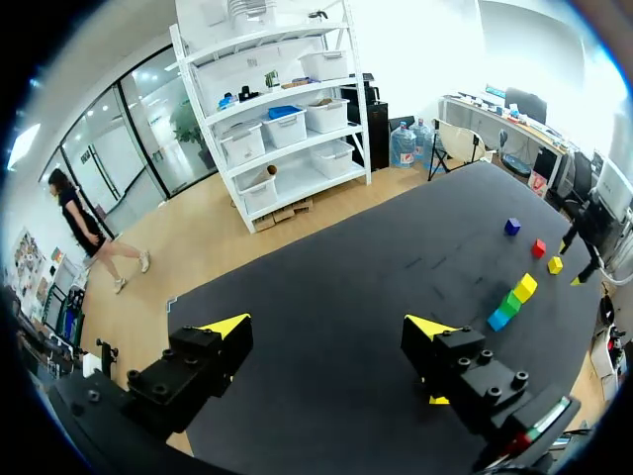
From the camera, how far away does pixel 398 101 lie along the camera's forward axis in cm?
177.9

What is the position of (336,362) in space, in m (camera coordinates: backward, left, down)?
(-0.278, -0.016, 0.183)

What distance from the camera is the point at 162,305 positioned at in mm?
1214

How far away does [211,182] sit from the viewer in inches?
96.08

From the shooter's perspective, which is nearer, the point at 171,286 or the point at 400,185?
the point at 171,286

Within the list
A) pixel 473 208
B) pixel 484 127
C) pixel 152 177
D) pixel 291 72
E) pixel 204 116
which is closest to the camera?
pixel 473 208

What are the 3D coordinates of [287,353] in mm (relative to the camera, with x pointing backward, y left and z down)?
(-296, 62, 180)

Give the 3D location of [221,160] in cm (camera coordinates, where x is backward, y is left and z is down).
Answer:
(-115.3, 68.0, -52.4)

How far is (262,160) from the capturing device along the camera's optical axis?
127.6 centimetres

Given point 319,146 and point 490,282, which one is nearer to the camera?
point 490,282

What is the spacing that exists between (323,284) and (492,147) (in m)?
3.15

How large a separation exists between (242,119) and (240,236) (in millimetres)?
965

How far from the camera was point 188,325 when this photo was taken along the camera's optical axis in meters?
0.34

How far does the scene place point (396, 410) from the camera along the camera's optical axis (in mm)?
210

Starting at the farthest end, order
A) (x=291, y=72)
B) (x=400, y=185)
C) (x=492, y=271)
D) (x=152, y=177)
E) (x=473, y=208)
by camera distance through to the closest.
(x=152, y=177) > (x=400, y=185) > (x=291, y=72) > (x=473, y=208) > (x=492, y=271)

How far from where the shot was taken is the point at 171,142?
2.02 metres

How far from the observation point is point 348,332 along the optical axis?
12.15 inches

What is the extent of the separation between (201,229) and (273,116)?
1253 mm

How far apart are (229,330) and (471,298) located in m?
0.38

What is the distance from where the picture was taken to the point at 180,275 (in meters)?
1.40

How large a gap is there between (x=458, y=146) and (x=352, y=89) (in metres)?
0.95

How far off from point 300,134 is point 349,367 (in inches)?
54.99
